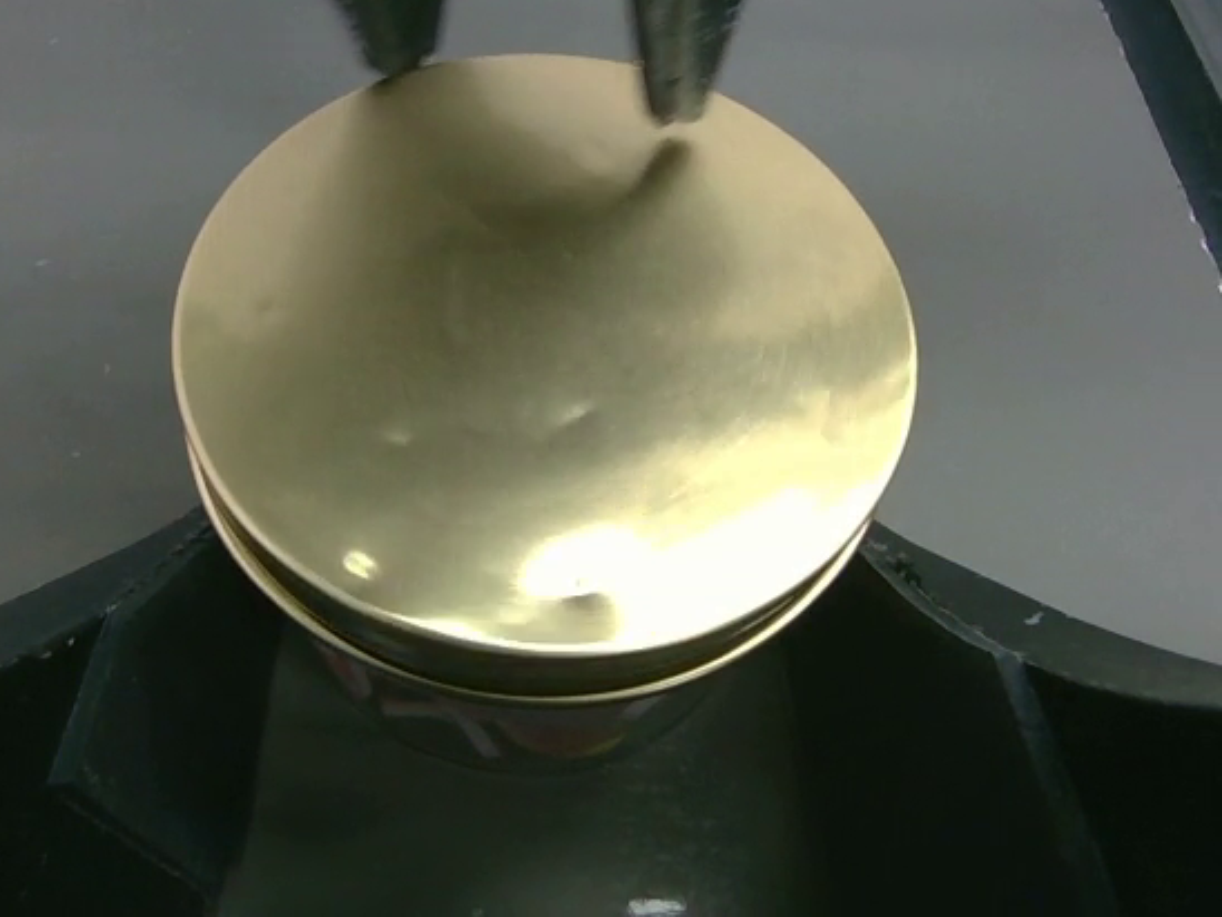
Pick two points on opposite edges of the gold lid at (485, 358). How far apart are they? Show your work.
Physical size ≈ 7.6 cm
Opposite edges: (190, 253), (877, 498)
Size in pixels = √((877 - 190)² + (498 - 253)²) = 729 px
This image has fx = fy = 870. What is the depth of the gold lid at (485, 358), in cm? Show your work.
Depth = focal length × physical size / size in pixels = 870 × 7.6 / 729 = 9.1 cm
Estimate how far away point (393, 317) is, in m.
0.09
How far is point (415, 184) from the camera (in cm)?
10.2
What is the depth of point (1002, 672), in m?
0.07
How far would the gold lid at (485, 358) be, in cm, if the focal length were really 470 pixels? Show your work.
Depth = focal length × physical size / size in pixels = 470 × 7.6 / 729 = 4.9 cm
